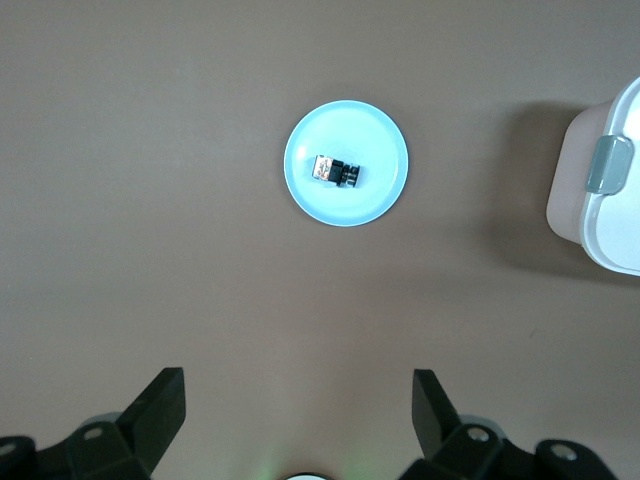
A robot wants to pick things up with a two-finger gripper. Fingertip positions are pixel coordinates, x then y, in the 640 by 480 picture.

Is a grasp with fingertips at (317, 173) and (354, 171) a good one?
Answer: No

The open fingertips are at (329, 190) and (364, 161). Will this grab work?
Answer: Yes

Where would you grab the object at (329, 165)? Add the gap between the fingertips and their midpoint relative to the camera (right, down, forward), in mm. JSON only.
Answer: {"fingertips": [[332, 190], [340, 154]], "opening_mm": 56, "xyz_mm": [21, -110, 594]}

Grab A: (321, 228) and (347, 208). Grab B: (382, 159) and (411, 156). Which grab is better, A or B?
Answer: B

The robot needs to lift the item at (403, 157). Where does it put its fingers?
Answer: [[380, 156], [412, 159]]

